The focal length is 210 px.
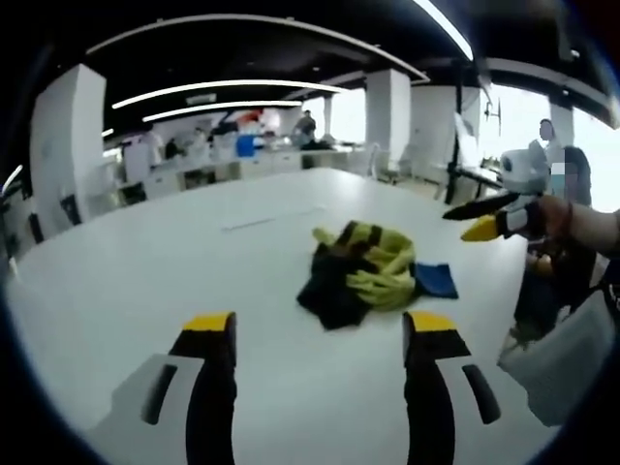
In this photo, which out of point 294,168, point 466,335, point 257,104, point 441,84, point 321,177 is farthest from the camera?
point 257,104

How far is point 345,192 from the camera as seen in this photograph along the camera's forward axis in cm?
80.0

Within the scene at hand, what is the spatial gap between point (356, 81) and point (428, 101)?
205.5 cm

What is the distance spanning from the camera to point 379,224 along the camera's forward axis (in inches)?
20.69

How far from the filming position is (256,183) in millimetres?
951

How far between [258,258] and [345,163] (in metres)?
2.83

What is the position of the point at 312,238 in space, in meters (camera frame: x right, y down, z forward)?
(-0.011, 0.023, 0.459)

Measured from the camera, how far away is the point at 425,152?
4.15m

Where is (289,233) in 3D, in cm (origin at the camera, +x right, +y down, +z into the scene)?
(-6.5, 1.3, 47.8)

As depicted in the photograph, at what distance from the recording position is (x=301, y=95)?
230.54 inches

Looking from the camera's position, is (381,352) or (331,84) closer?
(381,352)

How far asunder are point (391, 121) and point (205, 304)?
15.411 ft

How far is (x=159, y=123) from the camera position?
4168mm

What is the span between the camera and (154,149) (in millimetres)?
2921

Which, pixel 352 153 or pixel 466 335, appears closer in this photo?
pixel 466 335

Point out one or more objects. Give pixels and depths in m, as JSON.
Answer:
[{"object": "flat blue rectangle", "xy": [435, 280], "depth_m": 0.311}, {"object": "garment", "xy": [356, 273], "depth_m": 0.285}]

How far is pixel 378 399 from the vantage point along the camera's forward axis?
5.75 inches

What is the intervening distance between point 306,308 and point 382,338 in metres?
0.11
